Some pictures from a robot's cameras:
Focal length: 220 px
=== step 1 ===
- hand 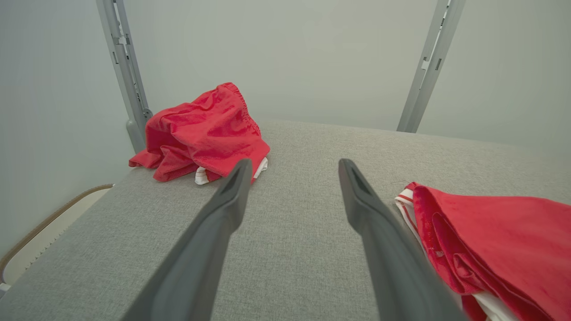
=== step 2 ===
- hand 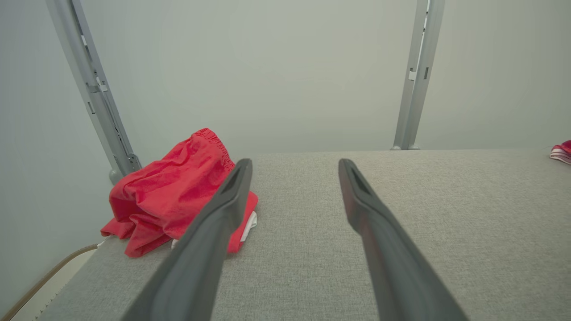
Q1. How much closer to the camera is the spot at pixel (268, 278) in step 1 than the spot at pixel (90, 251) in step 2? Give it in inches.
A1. 13.0

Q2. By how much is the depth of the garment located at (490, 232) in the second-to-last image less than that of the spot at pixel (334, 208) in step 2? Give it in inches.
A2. 4.0

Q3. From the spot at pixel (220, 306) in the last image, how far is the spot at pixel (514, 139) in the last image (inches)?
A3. 40.8

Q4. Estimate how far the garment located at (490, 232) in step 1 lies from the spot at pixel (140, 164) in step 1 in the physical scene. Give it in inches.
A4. 18.1

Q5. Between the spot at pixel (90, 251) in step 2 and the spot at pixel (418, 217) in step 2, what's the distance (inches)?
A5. 28.8

